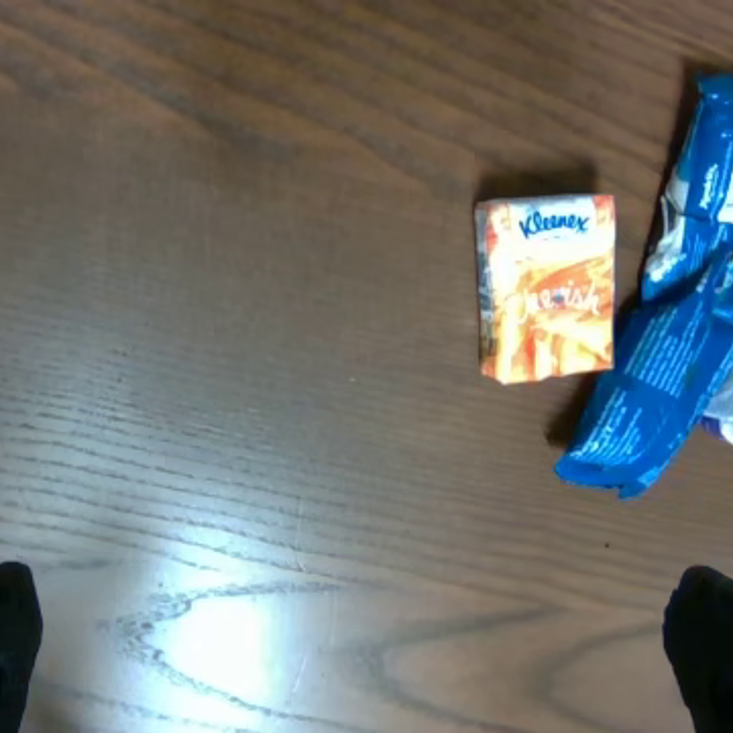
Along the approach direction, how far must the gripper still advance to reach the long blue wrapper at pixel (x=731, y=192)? 20.2 centimetres
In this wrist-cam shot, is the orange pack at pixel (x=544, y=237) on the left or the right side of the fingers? right
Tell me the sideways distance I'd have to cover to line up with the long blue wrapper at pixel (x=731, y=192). right 15.7 centimetres
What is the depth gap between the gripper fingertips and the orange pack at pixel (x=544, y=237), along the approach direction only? 18.5 centimetres
